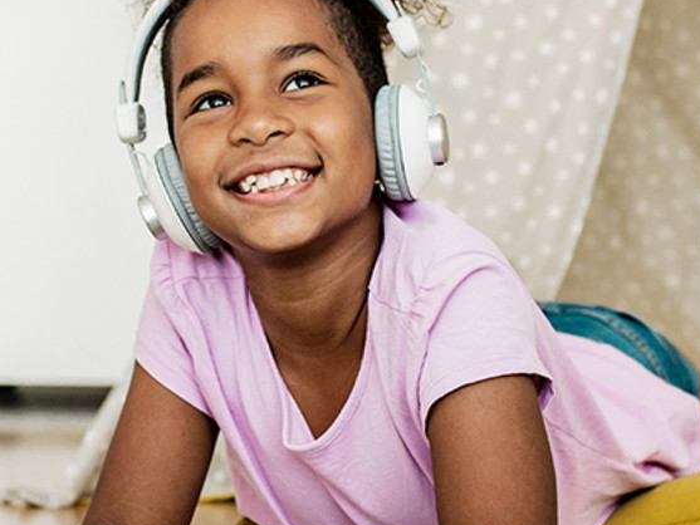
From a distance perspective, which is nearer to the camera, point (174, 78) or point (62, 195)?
point (174, 78)

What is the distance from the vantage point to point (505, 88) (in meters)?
1.80

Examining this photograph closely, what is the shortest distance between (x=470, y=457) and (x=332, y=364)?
18 cm

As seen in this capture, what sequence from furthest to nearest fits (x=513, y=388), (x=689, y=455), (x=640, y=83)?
1. (x=640, y=83)
2. (x=689, y=455)
3. (x=513, y=388)

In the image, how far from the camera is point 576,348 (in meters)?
1.32

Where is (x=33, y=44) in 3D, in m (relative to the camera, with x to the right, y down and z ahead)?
(-0.48, -0.33, 2.46)

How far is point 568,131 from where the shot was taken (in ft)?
5.95

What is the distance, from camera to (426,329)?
933 mm

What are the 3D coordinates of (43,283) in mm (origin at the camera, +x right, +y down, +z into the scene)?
(-473, 32, 2483)

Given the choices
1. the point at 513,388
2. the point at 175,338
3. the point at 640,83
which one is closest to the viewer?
the point at 513,388

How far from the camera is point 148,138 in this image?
3.45 feet

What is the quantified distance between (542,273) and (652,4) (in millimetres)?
493

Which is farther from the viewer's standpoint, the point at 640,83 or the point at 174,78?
the point at 640,83

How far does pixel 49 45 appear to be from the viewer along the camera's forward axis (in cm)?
246

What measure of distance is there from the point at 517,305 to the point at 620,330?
501 mm

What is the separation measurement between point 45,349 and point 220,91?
5.22ft

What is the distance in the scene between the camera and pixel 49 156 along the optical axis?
8.10 feet

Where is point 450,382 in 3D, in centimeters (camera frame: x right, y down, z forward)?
(5, 7, 89)

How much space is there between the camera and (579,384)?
1.10 metres

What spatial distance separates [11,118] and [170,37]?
1481 mm

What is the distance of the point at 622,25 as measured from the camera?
1817 millimetres

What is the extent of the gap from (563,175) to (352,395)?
0.85 metres

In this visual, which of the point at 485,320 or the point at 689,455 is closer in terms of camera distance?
the point at 485,320
